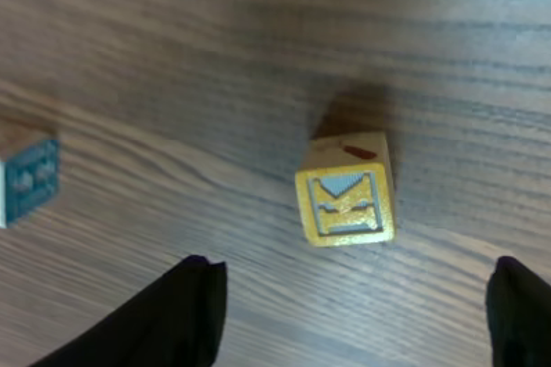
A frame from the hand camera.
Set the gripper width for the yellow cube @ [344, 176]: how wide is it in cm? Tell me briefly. Around 3.1 centimetres, I'd say.
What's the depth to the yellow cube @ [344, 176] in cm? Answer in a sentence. The depth is 14.6 centimetres.
